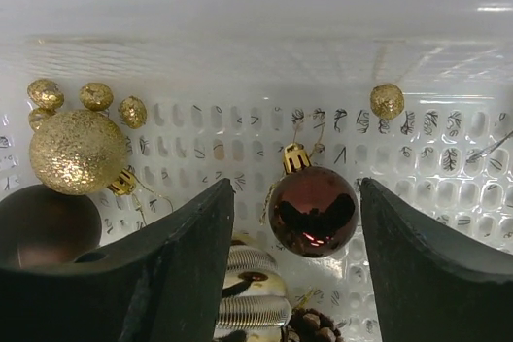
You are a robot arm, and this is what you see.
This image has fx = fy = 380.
Prompt: To line the glittery gold bauble at 78,149 up horizontally with the dark brown bauble at 313,204 in the image, which way should it not slide, left or right?
Response: Left.

Prompt: With the camera turned upside down around its lens axis, which side of the dark brown bauble at 313,204 would the glittery gold bauble at 78,149 be on, right or left?
Response: Right.

Prompt: After turning the picture upside down, would the glittery gold bauble at 78,149 end up nearer the top edge than the dark brown bauble at 313,204?
Response: No.

